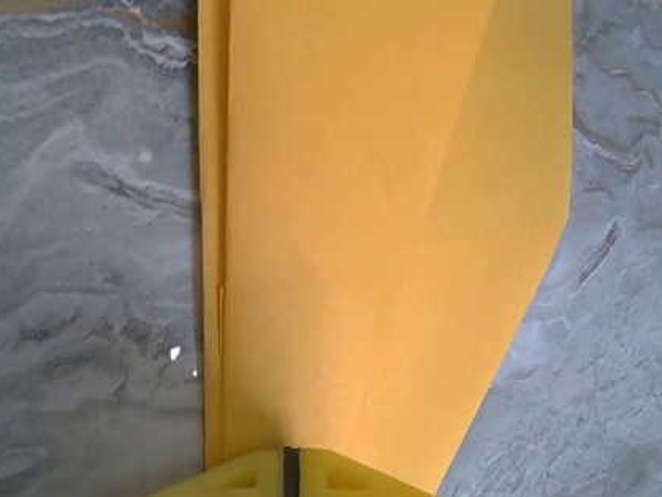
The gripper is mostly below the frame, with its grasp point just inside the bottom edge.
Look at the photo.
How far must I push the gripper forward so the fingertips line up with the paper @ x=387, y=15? 3.2 cm
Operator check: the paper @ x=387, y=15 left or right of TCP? right
